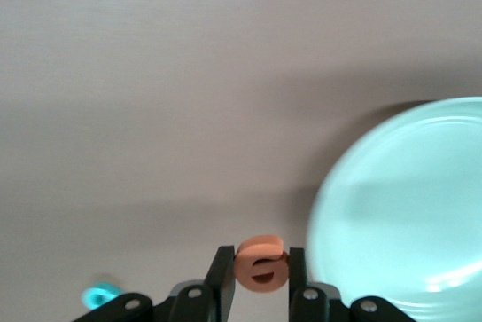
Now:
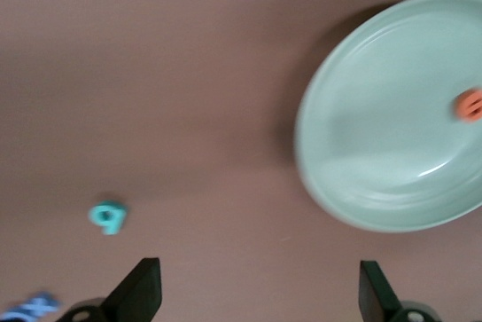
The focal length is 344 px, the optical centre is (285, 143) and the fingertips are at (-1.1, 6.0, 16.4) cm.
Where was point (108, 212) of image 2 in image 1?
[103, 296]
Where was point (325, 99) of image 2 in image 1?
[351, 176]
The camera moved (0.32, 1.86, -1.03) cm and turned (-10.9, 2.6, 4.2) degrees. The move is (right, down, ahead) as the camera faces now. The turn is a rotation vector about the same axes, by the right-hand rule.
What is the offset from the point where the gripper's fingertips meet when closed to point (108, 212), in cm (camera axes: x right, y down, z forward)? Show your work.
In image 1: (103, 296)
Lens distortion: small, but the point shifts too little to triangulate reliably
Depth by eye ≈ 30.6 cm
Right of the camera ≈ -15.9 cm
Down from the camera ≈ 6.2 cm
From the fingertips = (right, down, depth) - fingertips = (-15.9, 6.2, 30.6) - (-1.1, 6.0, 16.4) = (-14.8, 0.2, 14.2) cm
Between the fingers? no
